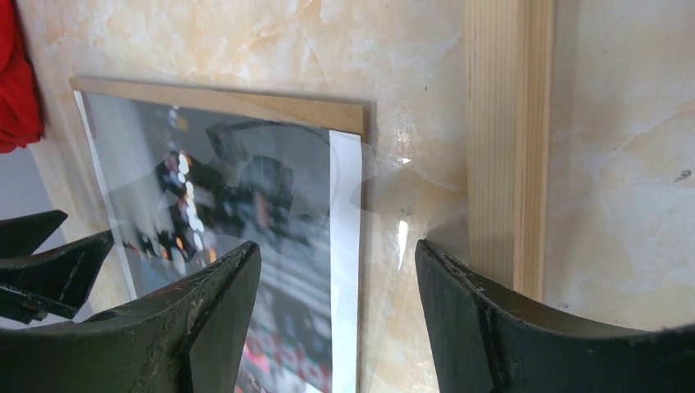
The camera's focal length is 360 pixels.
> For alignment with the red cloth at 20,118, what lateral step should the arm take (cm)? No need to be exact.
left by 34
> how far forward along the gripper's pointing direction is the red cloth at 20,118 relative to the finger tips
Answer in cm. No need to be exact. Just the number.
22
